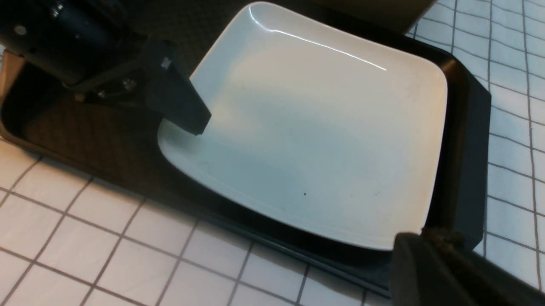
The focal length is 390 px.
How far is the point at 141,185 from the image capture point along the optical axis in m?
0.335

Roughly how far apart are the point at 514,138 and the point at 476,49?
144 mm

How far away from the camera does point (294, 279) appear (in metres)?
0.317

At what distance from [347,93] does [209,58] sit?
154mm

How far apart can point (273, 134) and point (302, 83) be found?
0.078 meters

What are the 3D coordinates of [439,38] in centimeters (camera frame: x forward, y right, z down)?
(51.1, 21.1, -16.0)

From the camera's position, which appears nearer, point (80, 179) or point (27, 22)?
point (27, 22)

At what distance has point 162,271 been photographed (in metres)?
0.305

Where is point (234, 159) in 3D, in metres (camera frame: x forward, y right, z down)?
(0.363, -0.042, -0.001)

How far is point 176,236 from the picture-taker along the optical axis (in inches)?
12.60

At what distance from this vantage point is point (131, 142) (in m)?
0.354

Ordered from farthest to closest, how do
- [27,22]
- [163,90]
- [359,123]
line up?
[359,123] → [163,90] → [27,22]

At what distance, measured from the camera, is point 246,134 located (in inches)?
15.01

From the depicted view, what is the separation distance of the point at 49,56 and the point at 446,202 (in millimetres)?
334

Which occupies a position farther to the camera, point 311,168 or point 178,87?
point 311,168

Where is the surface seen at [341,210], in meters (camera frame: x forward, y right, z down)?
(0.350, 0.056, 0.045)

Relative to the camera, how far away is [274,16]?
1.444ft

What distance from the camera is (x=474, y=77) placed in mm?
442

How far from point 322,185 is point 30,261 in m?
0.246

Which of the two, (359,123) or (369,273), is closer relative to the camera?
(369,273)

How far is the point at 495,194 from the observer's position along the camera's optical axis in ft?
1.276

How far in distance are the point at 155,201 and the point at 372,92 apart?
0.259 meters

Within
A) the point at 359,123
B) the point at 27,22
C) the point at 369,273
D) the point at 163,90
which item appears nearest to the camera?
the point at 27,22
